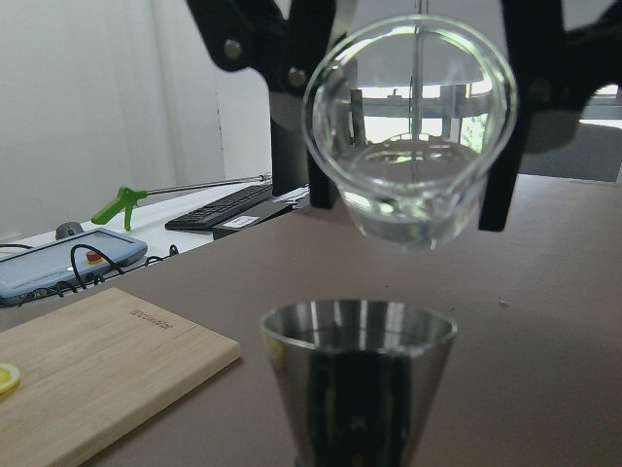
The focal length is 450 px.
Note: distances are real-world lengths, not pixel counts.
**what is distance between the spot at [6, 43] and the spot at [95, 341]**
The distance is about 90.6 in.

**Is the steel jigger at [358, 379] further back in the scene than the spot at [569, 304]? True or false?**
false

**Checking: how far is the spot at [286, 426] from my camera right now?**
14.5 in, roughly.

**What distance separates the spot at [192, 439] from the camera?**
Somewhere near 14.1 in.

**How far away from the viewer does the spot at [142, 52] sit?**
Estimated at 93.9 in.

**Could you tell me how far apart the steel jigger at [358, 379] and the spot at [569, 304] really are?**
About 21.1 in apart.

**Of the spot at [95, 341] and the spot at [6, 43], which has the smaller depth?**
The spot at [95, 341] is nearer.

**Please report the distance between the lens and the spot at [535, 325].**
The depth is 19.5 in.

